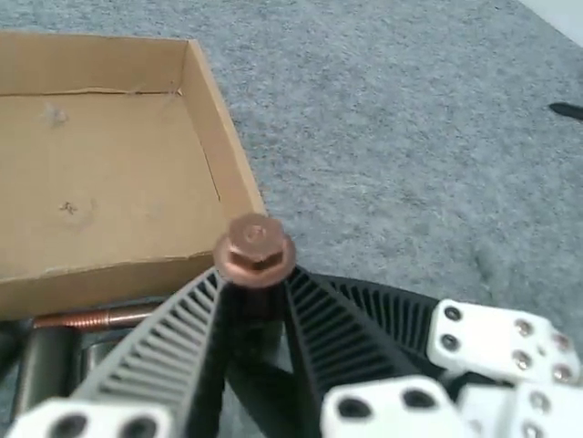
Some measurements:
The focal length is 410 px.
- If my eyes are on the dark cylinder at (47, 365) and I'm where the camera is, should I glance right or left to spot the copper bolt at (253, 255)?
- Right.
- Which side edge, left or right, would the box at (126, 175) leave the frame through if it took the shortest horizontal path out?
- Left.
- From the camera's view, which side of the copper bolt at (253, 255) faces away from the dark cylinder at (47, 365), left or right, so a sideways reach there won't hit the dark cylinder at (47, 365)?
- Right.
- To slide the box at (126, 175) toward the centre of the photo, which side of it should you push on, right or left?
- Left.
